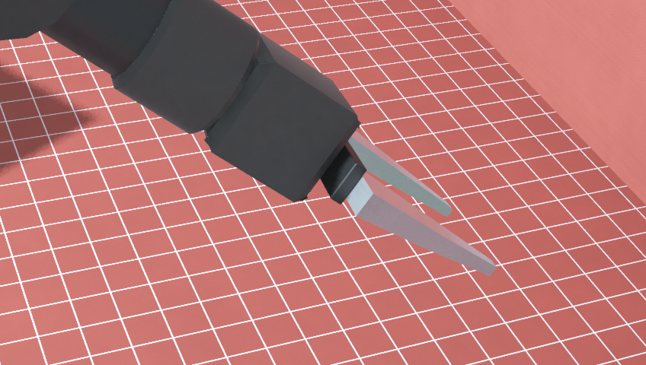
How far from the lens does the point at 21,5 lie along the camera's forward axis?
1.523ft

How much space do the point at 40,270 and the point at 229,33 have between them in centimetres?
37.5

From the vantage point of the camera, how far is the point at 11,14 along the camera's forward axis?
0.465m

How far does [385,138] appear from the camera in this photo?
0.975 m

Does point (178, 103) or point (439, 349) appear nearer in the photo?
point (178, 103)

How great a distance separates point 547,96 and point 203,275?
37.2 cm

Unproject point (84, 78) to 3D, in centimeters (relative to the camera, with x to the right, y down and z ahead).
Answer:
(-19.8, -8.7, 100.8)

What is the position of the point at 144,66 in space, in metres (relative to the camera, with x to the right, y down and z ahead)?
(-0.071, -0.046, 0.483)

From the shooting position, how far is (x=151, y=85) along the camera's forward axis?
489mm

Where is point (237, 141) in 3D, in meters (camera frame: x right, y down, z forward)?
(-0.036, -0.017, 0.502)

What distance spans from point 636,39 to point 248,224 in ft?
1.056

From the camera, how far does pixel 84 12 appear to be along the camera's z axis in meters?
0.474

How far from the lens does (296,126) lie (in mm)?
505

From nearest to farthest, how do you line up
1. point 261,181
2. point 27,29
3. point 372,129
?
point 27,29
point 261,181
point 372,129

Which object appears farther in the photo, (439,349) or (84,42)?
(439,349)

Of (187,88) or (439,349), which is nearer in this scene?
(187,88)

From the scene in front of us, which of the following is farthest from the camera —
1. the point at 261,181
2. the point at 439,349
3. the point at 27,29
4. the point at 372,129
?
the point at 372,129

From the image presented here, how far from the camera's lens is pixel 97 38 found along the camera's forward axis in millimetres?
480

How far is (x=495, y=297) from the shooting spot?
83.3 cm

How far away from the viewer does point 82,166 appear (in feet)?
2.992

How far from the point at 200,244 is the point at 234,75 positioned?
1.223 feet

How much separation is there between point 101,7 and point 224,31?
0.167 ft

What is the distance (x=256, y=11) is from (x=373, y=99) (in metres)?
0.172
